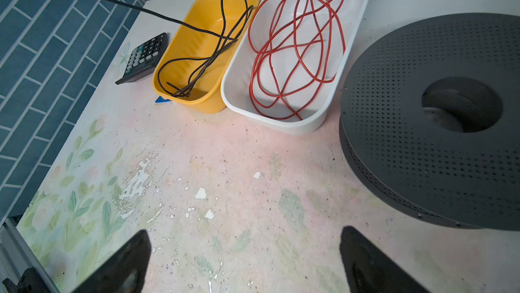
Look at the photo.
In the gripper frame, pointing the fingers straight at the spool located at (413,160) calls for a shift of 15.7 cm right and 2.0 cm down.
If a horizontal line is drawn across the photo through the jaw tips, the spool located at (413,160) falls above it.
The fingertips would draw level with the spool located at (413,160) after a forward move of 8.5 cm.
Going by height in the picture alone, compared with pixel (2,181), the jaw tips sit lower.
